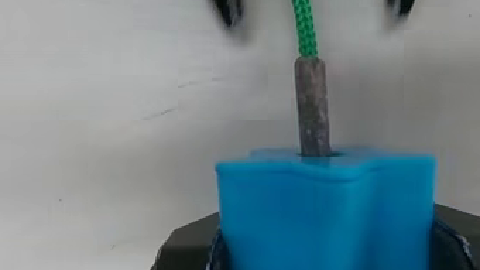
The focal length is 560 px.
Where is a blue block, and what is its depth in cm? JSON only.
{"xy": [326, 233], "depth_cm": 7.6}
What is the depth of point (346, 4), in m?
0.099
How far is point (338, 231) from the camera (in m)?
0.076
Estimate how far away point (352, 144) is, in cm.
9.9
